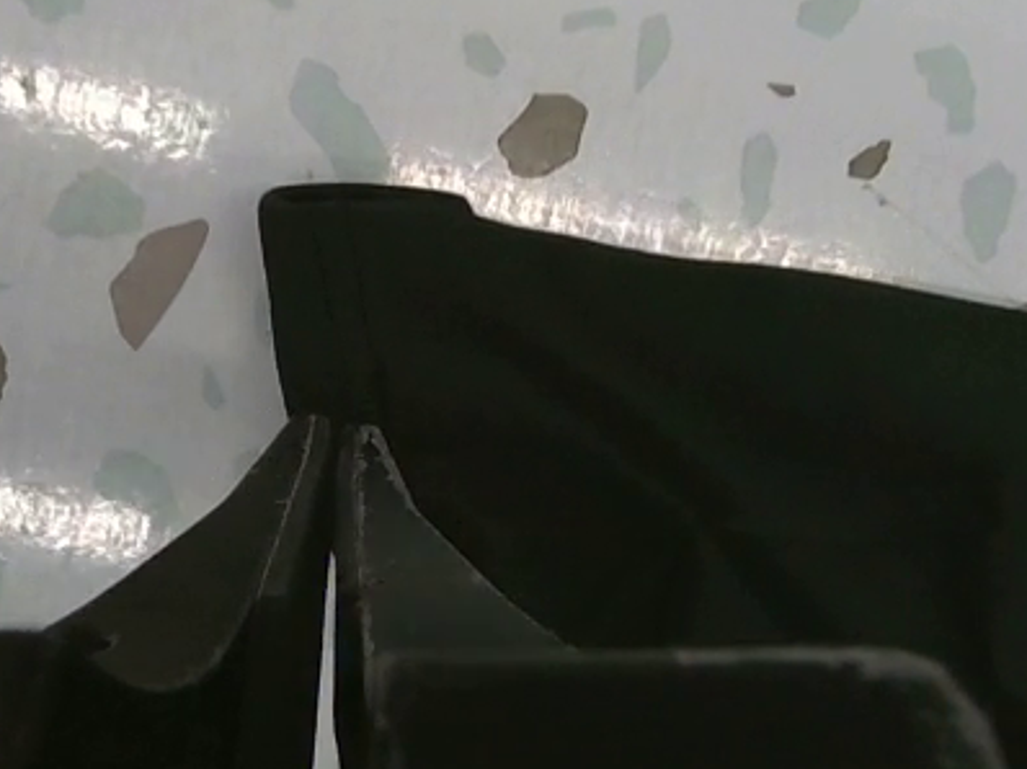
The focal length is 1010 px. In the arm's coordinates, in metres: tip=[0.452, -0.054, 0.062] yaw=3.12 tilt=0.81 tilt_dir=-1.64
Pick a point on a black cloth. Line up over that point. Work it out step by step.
Black cloth: pixel (674, 450)
Spot straight below the gripper: (332, 394)
Error right in the picture ~ 0.068 m
Error up in the picture ~ -0.012 m
Picture right, in the arm's axes = (cos(yaw), sin(yaw)) = (cos(3.12), sin(3.12)) = (-1.000, 0.022)
Picture up, in the arm's axes = (-sin(yaw), cos(yaw)) = (-0.022, -1.000)
Move = error right * picture right + error up * picture up = 0.068 * (-1.000, 0.022) + (-0.012) * (-0.022, -1.000) = (-0.068, 0.013) m
New position = tip + move = (0.452, -0.054) + (-0.068, 0.013) = (0.384, -0.041) m
Distance to move = sqrt((-0.068)**2 + 0.013**2) = 0.069 m
Lined up to begin with (within 0.02 m)? 0.069 >= 0.02, so no
